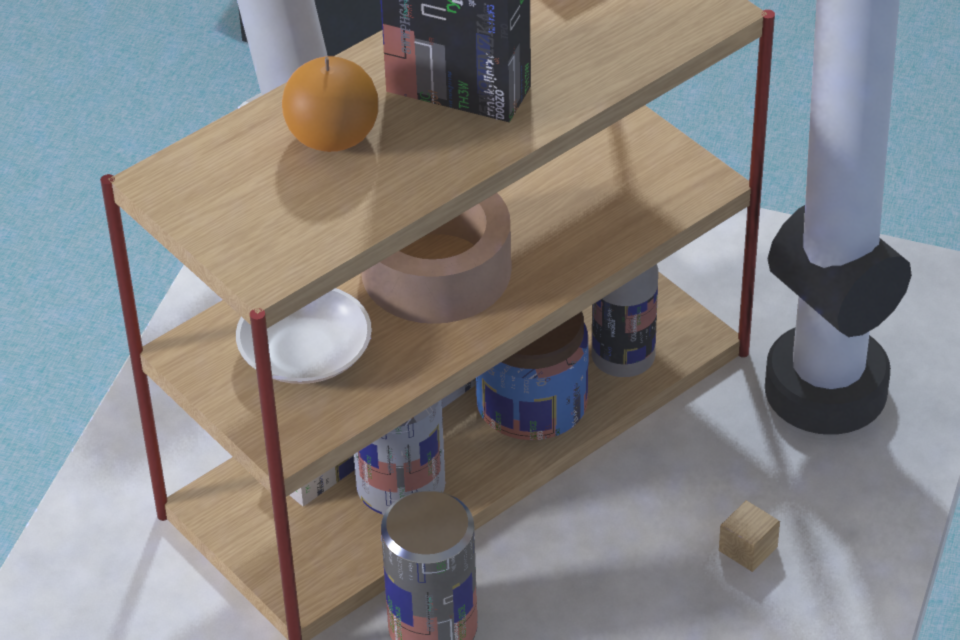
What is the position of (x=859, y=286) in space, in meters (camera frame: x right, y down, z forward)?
(0.282, -0.025, 1.951)

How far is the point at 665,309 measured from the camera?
7.024ft

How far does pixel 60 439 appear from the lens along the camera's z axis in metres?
3.13

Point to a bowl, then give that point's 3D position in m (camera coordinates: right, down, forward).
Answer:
(313, 339), at (-0.120, 0.014, 1.888)

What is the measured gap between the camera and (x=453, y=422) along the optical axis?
205.9 centimetres

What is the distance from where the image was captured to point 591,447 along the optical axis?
205.2 cm

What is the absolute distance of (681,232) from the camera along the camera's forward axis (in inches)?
77.33

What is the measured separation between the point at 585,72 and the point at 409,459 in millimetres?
321

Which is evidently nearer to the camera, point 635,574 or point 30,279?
point 635,574

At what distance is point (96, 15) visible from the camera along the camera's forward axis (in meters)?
3.69

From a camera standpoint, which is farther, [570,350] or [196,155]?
[570,350]

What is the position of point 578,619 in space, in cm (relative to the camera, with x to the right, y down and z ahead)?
(7.3, 22.2, 194.4)

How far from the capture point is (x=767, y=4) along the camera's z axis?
3.68 meters

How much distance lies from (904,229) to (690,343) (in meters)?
1.30

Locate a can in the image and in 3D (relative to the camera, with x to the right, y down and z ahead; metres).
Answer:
(430, 568), at (-0.035, 0.174, 1.838)

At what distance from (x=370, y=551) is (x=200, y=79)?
5.651 feet

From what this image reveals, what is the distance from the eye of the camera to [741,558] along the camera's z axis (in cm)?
197.0

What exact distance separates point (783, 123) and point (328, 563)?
1.68 metres

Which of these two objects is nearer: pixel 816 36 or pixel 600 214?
pixel 816 36
